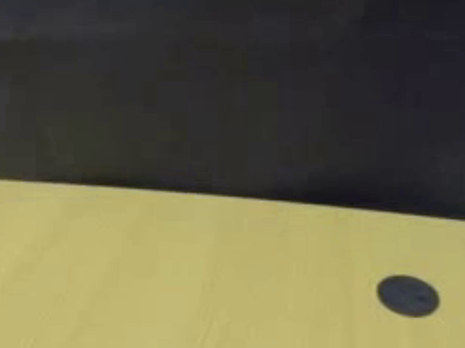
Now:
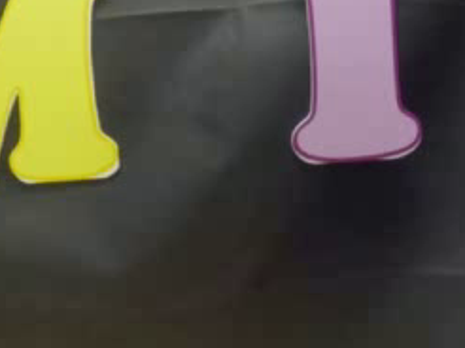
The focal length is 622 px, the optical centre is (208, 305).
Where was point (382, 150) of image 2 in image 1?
out of view
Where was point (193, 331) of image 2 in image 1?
[285, 62]
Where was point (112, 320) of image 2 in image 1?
[181, 42]
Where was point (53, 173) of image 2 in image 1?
out of view
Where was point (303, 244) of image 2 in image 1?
out of view
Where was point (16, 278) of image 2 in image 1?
out of view
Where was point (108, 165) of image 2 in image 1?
out of view
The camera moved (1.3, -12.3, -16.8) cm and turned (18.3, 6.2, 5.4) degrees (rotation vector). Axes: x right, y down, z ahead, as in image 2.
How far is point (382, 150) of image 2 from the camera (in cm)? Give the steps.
In image 1: out of view, so can't triangulate
Estimated depth ≈ 70.8 cm
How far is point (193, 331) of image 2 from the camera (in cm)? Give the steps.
In image 1: (285, 62)
Lens distortion: too large to triangulate
Estimated depth ≈ 81.6 cm
